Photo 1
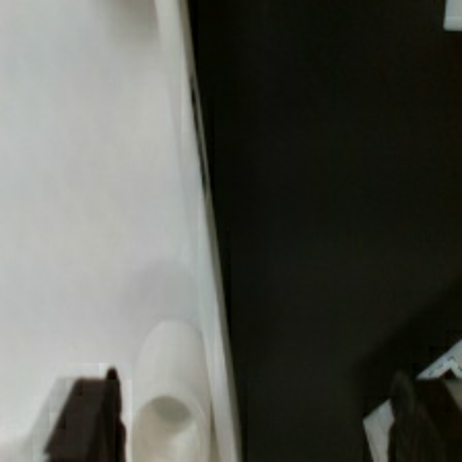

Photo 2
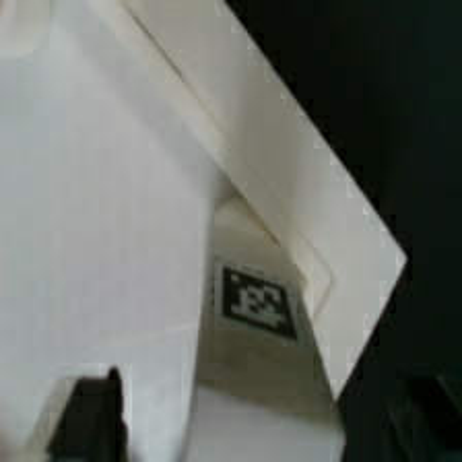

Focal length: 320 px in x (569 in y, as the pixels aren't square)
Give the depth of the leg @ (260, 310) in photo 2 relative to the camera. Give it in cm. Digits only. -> 9.0
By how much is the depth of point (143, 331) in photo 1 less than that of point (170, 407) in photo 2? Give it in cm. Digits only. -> 2.6
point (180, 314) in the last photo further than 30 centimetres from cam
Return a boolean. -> False
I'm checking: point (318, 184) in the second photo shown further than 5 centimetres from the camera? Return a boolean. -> True
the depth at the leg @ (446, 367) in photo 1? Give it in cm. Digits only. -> 14.9
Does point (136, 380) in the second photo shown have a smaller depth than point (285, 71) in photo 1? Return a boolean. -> False
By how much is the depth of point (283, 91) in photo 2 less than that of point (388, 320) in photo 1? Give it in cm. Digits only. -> 3.2
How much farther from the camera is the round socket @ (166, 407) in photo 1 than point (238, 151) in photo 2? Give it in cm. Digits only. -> 2.2
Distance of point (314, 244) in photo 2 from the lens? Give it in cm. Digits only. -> 12.8
